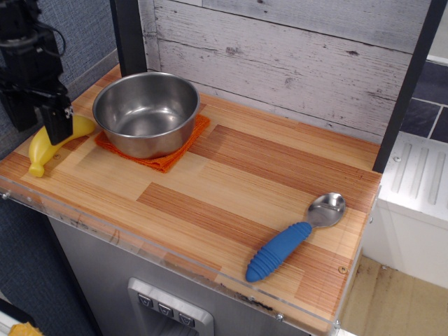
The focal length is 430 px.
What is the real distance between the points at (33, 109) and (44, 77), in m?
0.065
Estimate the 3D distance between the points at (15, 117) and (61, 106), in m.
0.078
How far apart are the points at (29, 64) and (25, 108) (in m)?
0.076
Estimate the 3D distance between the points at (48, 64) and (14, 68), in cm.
3.3
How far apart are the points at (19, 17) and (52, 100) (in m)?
0.080
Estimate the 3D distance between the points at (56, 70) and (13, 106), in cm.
6.5
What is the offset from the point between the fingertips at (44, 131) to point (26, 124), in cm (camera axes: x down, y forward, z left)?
-0.9, 0.8, 2.3
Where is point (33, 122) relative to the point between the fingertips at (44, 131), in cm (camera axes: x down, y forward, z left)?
-1.2, 1.5, 1.9
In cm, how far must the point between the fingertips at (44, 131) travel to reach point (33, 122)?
2.7
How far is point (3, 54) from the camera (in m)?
0.410
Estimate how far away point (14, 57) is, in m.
0.405
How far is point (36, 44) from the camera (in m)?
0.413
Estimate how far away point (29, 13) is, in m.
0.392
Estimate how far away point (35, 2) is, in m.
0.411
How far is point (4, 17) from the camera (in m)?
0.383
